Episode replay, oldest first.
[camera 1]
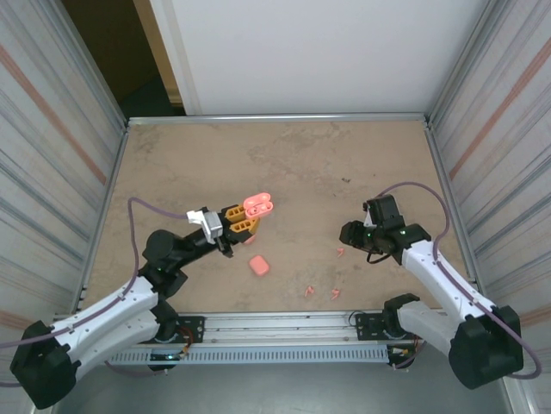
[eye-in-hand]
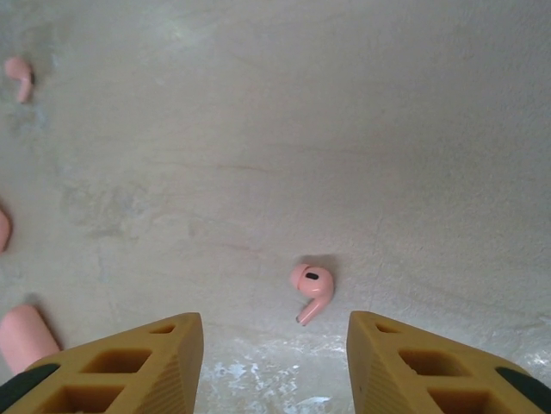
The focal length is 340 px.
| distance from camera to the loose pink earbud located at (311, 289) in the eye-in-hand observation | 158mm. |
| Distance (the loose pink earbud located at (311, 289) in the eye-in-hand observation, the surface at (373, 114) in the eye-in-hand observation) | 85mm. |
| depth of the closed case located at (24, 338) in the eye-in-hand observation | 254mm. |
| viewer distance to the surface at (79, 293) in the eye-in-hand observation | 251mm. |
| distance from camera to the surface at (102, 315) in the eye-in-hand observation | 241mm. |
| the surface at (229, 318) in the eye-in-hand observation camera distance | 195mm. |
